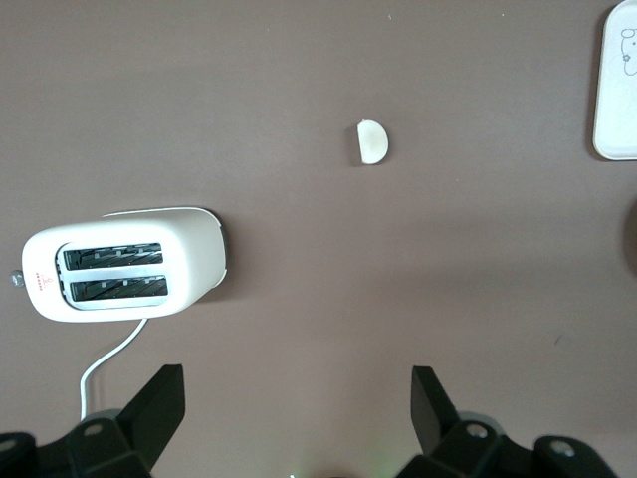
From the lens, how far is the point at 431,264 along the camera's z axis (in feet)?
2.023

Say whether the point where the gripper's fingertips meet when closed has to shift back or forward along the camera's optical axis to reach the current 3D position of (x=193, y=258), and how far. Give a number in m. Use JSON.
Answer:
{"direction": "forward", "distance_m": 0.331}

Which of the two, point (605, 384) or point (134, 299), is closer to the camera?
point (134, 299)

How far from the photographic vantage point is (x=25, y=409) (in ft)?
2.272

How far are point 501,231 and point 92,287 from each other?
598 mm

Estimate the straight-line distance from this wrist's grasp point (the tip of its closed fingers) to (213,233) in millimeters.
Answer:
449

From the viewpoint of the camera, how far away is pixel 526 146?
0.582 m

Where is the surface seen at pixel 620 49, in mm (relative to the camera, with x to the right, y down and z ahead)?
(427, -277, 548)

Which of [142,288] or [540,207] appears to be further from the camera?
[540,207]

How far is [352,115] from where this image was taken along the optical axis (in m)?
0.587

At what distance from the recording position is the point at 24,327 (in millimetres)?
668

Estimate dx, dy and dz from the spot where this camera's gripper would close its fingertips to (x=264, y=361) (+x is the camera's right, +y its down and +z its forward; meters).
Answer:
(-0.087, 0.140, 0.492)

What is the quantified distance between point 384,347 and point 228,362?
267mm

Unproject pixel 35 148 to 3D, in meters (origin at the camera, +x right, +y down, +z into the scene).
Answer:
(-0.463, -0.153, 0.618)

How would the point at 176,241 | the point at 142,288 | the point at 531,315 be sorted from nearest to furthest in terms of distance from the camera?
the point at 176,241, the point at 142,288, the point at 531,315

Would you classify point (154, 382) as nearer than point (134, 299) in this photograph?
Yes

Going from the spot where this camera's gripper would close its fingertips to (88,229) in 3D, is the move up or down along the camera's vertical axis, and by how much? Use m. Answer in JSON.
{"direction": "up", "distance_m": 0.079}

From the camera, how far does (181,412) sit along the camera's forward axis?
0.504 ft

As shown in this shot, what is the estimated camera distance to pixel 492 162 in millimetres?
588

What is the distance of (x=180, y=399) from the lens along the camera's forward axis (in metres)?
0.152

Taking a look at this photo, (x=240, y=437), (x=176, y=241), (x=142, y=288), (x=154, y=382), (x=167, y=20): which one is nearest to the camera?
(x=154, y=382)

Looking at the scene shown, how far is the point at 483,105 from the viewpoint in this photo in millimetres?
575

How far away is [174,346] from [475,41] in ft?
2.230

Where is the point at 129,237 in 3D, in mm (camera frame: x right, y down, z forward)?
(-237, -7, 474)

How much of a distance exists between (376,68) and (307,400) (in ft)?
1.809

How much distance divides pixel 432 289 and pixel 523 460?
0.539m

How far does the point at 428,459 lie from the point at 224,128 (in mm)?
586
